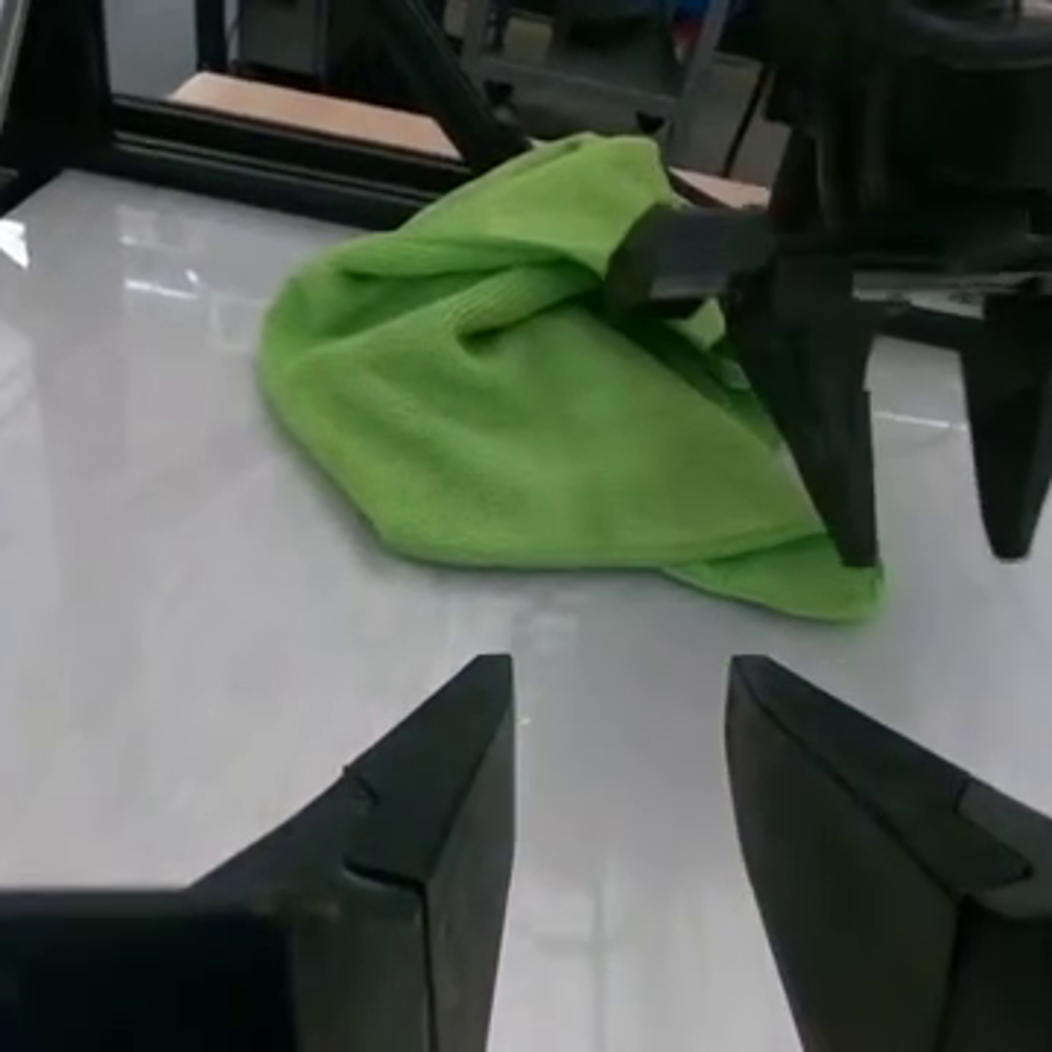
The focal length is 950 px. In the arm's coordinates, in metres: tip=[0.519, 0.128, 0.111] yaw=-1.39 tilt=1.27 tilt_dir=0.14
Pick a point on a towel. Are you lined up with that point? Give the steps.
Towel: at (501, 366)
Spot straight below the gripper: below the image
Offset right in the image ~ -0.013 m
Offset up in the image ~ 0.197 m
Image right, in the arm's axes = (cos(yaw), sin(yaw)) = (cos(-1.39), sin(-1.39)) = (0.180, -0.984)
Image up, in the arm's axes = (-sin(yaw), cos(yaw)) = (0.984, 0.180)
Move = offset right * image right + offset up * image up = -0.013 * (0.180, -0.984) + 0.197 * (0.984, 0.180) = (0.192, 0.048) m
Goal = tip + move = (0.519, 0.128) + (0.192, 0.048) = (0.711, 0.176) m
Distance to move = sqrt(0.192**2 + 0.048**2) = 0.198 m
Lined up (within 0.02 m)? 0.198 >= 0.02, so no
